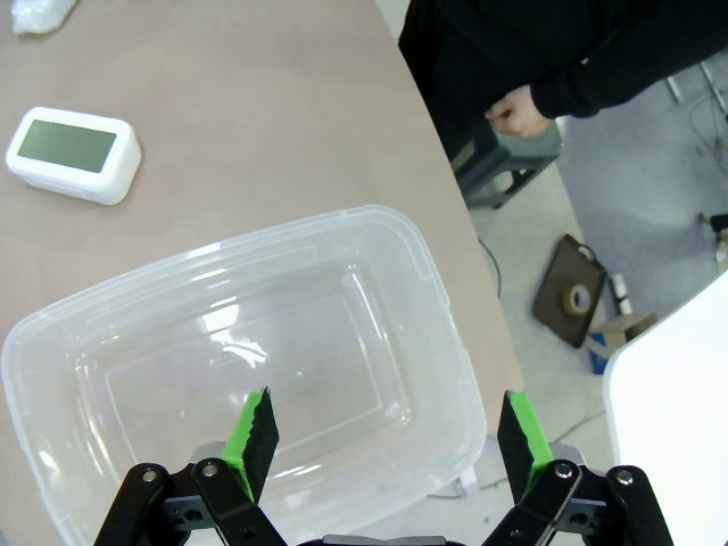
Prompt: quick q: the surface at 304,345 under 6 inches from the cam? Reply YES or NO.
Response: NO

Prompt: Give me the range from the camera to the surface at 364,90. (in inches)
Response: 16

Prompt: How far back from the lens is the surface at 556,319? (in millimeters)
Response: 1445

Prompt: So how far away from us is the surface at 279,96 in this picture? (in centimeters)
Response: 39

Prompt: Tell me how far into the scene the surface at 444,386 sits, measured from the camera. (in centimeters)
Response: 32

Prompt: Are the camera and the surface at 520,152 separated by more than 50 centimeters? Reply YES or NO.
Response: YES

